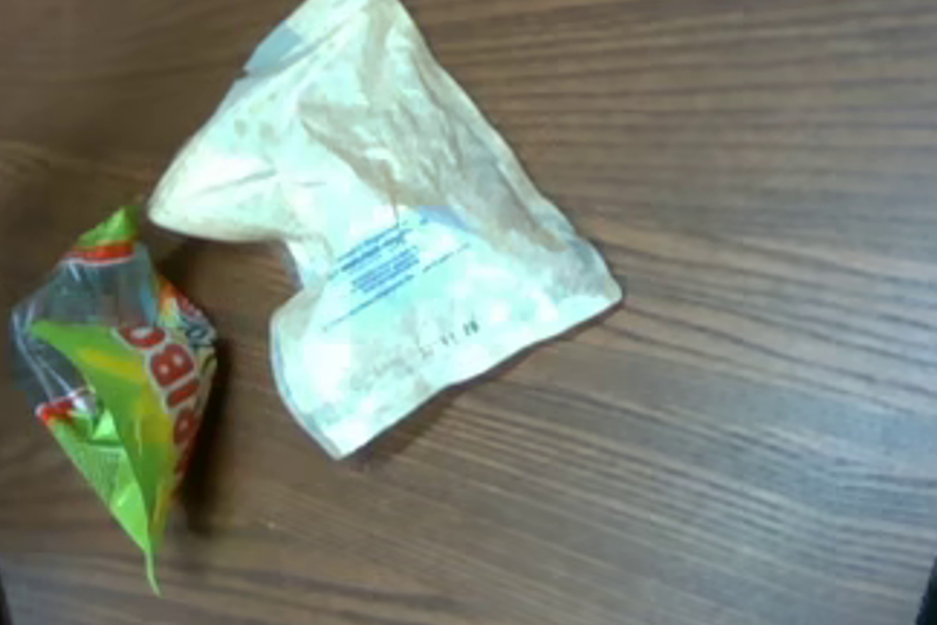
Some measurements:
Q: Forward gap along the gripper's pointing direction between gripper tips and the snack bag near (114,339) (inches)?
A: About 11.0 in
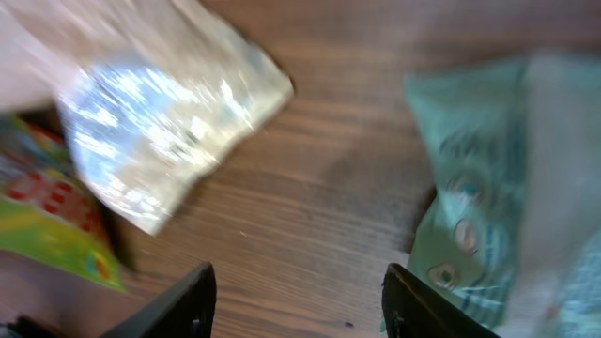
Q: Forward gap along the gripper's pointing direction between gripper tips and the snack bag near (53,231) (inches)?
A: About 4.0 in
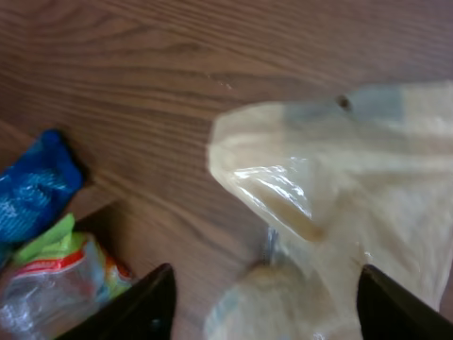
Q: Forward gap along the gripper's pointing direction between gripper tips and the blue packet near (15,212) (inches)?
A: About 5.1 in
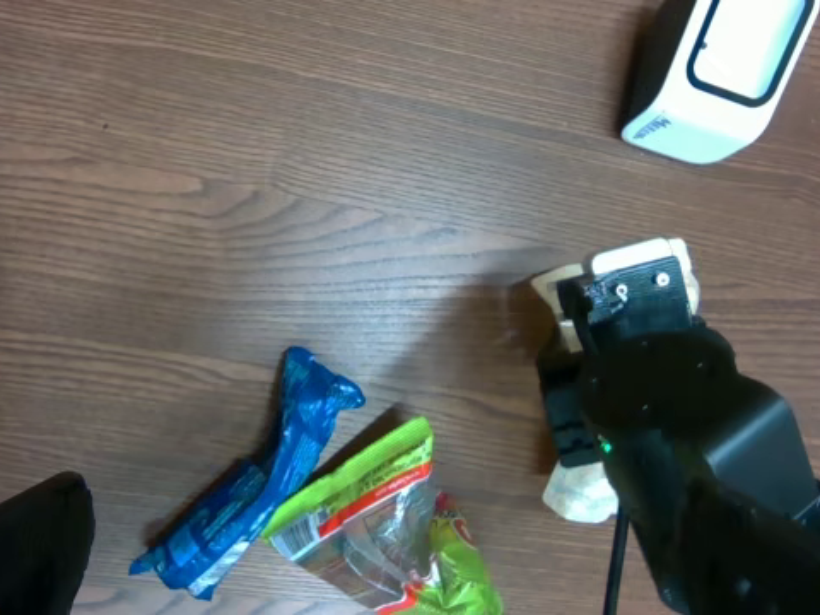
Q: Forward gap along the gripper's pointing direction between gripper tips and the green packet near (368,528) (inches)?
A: About 7.1 in
